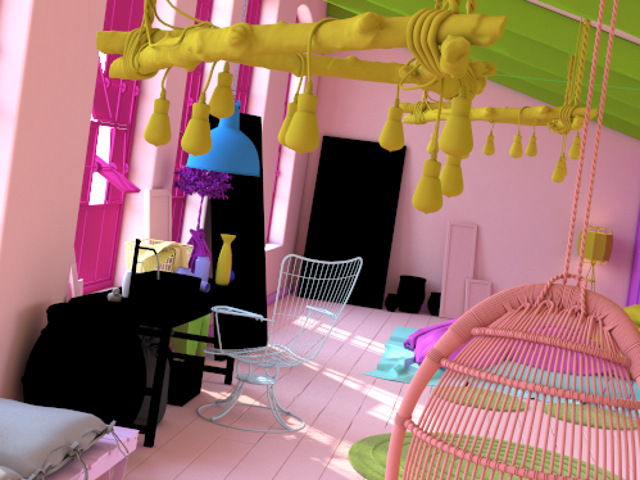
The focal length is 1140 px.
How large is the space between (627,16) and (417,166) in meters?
7.99

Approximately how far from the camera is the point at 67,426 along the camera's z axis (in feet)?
17.5

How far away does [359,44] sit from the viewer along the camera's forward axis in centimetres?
323

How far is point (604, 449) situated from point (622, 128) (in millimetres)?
12476

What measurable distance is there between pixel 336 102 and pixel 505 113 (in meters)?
6.96

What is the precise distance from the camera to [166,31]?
14.2ft

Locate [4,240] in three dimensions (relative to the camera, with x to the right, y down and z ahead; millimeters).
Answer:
(-1667, 1, 6036)

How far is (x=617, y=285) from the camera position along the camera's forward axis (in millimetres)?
15116

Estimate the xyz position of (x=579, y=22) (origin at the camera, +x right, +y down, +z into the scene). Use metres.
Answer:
(2.19, -1.83, 9.49)

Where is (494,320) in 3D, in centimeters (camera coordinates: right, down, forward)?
(50, 23, 329)

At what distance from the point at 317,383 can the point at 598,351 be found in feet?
22.0

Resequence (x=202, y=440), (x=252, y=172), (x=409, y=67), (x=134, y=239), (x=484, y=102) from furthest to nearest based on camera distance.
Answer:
(x=484, y=102) > (x=134, y=239) > (x=252, y=172) > (x=202, y=440) > (x=409, y=67)

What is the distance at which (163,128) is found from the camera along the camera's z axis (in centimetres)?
418

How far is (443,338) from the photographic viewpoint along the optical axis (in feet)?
10.8

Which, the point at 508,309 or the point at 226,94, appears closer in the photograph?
the point at 508,309

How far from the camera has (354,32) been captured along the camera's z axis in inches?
127

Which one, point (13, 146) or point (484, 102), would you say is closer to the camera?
point (13, 146)

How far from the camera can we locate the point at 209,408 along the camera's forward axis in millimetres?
8212

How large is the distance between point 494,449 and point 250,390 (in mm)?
2054

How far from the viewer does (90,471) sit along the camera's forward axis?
545 centimetres

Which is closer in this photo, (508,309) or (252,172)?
(508,309)

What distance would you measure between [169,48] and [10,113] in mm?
2376

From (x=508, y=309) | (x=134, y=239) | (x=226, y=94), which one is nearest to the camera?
(x=508, y=309)
